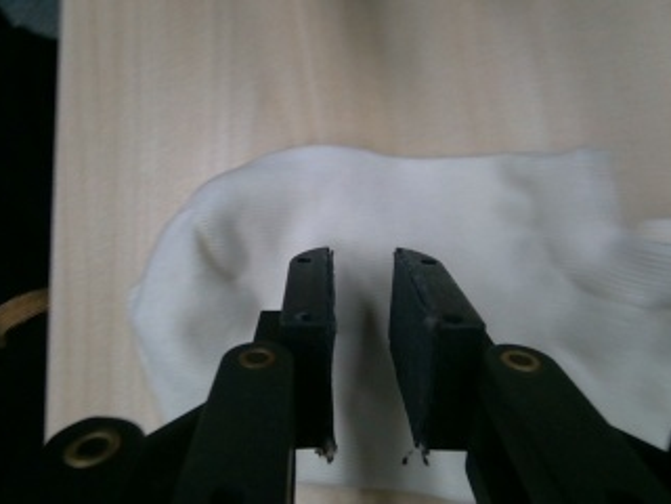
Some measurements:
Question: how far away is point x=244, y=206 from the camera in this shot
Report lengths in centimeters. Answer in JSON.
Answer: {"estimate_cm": 13.0}

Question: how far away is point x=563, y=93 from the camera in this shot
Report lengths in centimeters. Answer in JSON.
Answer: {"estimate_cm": 13.2}

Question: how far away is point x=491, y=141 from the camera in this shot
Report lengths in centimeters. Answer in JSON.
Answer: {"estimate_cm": 13.0}

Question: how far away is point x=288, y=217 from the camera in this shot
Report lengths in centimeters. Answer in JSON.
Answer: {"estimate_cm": 13.1}

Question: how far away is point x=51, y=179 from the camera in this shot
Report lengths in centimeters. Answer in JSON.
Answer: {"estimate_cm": 23.5}

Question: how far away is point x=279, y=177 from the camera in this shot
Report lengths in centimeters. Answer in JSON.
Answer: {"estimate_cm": 13.3}

